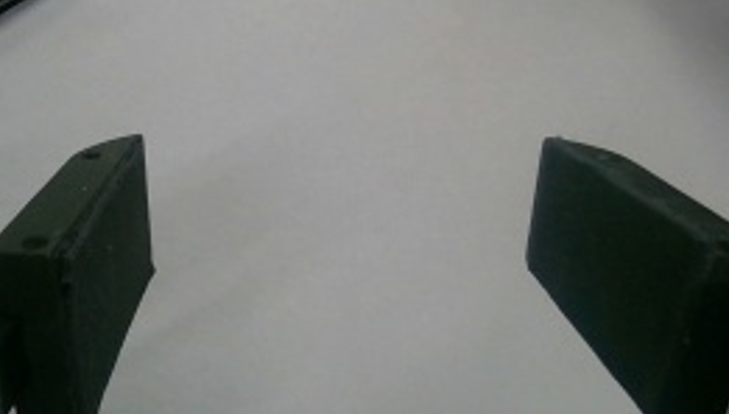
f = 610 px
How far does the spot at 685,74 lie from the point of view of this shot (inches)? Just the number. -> 12.8
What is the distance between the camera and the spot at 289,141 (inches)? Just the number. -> 7.7
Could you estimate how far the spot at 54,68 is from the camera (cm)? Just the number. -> 16.6
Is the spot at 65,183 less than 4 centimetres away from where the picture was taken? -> no
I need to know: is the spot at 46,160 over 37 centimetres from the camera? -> no
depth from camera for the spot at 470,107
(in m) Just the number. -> 0.241
